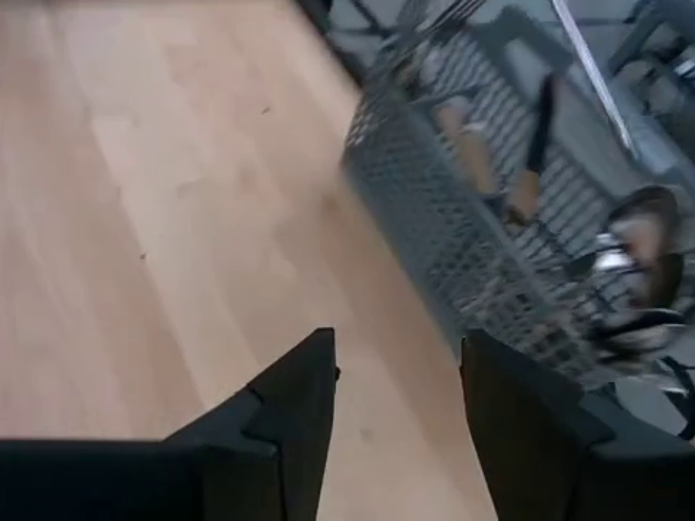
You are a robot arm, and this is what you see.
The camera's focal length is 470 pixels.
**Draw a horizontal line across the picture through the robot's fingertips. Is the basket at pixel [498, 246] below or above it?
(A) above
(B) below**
(A) above

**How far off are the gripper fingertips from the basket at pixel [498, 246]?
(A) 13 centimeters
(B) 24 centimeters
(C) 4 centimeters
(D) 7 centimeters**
(B) 24 centimeters

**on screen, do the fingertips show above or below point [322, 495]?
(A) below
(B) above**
(B) above

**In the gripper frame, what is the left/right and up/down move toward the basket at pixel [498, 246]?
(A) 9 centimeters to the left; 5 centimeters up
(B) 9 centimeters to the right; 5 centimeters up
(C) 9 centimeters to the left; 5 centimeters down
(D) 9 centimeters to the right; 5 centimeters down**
(D) 9 centimeters to the right; 5 centimeters down

